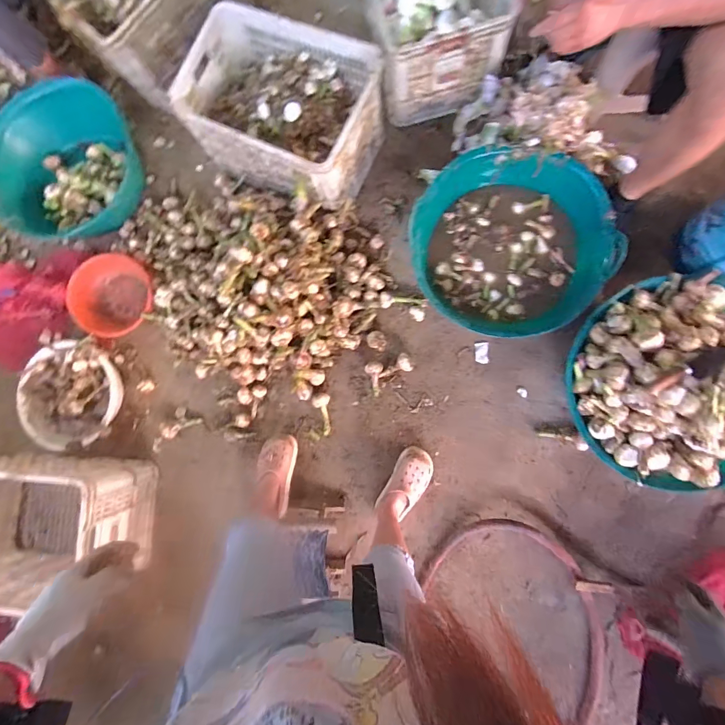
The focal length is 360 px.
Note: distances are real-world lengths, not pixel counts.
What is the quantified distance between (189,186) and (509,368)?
138.0cm

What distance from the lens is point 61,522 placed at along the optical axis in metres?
1.350

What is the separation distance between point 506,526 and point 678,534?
52.0 cm

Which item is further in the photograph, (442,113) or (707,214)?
(442,113)

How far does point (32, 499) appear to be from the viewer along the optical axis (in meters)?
1.347

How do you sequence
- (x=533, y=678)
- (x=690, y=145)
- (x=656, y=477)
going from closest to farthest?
1. (x=690, y=145)
2. (x=656, y=477)
3. (x=533, y=678)

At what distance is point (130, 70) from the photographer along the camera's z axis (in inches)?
49.57

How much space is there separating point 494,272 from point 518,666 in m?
1.246

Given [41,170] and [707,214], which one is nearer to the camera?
[707,214]

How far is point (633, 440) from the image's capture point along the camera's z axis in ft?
3.303

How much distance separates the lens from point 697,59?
0.796 metres

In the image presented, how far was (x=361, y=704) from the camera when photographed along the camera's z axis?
22.3 centimetres

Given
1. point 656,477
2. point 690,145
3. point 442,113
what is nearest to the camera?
point 690,145

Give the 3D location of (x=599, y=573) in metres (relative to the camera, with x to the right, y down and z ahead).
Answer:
(0.742, 0.660, 1.137)

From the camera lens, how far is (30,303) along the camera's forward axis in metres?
1.345

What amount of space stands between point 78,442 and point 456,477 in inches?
51.66

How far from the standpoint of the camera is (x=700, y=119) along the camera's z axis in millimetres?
793

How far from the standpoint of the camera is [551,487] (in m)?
1.207

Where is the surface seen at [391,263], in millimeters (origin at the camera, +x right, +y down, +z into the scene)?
(101, -347, 1278)

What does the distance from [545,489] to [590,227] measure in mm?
849

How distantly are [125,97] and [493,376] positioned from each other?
6.033 ft

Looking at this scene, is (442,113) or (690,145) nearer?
(690,145)

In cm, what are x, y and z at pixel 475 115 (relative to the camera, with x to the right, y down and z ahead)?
(39.1, -85.8, 125.7)
